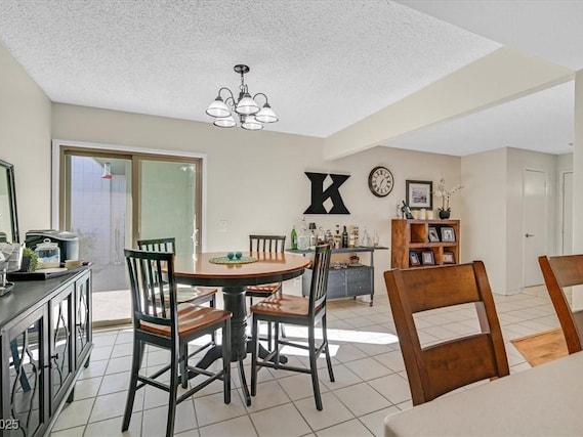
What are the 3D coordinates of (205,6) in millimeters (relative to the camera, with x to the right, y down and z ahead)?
(-482, -1188, 1765)

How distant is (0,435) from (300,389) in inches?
65.3

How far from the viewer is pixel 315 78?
105 inches

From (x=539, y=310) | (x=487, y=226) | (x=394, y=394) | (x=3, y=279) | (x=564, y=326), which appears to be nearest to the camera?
(x=564, y=326)

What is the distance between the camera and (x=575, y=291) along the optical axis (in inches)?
77.6

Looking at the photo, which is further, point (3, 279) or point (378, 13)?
point (378, 13)

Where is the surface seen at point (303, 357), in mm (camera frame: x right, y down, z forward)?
(107, 1217, 2759)

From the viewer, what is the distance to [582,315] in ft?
3.89

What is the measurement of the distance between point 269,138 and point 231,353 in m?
2.79

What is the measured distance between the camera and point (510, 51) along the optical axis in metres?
2.18

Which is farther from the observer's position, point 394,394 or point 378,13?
point 394,394

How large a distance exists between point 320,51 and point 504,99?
138 centimetres

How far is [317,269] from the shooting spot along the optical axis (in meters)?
2.06

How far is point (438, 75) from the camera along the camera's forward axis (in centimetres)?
262

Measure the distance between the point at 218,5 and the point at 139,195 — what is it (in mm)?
2497

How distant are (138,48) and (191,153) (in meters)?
1.64

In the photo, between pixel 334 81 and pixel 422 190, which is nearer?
pixel 334 81

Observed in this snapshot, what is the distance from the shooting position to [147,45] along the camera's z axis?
84.6 inches

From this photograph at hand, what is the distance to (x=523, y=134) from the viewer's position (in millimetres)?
4237

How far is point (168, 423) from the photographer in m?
1.69

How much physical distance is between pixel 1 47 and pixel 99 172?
1.54m

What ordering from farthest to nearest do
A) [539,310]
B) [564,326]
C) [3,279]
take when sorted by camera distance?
1. [539,310]
2. [3,279]
3. [564,326]

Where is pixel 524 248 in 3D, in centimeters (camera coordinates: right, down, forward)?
(382, 49, 522)
